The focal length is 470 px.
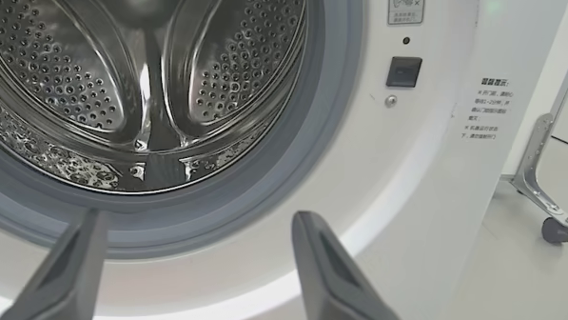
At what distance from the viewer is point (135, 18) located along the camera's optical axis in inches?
14.40

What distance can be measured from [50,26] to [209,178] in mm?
179

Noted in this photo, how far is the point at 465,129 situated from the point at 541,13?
0.086 metres

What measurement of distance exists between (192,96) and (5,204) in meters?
0.173

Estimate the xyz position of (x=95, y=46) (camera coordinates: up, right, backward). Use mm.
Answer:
(94, -154, -367)

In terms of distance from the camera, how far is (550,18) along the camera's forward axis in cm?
33.1

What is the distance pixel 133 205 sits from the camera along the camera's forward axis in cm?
36.4

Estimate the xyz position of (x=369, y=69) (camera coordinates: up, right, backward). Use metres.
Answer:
(0.063, 0.058, -0.339)

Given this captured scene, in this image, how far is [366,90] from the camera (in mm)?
346

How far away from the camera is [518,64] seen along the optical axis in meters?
0.341

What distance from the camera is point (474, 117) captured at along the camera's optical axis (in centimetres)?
35.3

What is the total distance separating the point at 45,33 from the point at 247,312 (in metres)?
0.296

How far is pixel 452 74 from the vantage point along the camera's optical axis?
34.1 cm

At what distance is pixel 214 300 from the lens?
40.7 cm

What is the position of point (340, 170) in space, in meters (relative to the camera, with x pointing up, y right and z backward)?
(-0.008, 0.042, -0.373)

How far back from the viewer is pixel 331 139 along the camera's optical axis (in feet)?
1.184

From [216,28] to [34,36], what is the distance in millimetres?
149

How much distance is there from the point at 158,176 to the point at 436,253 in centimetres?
24.2
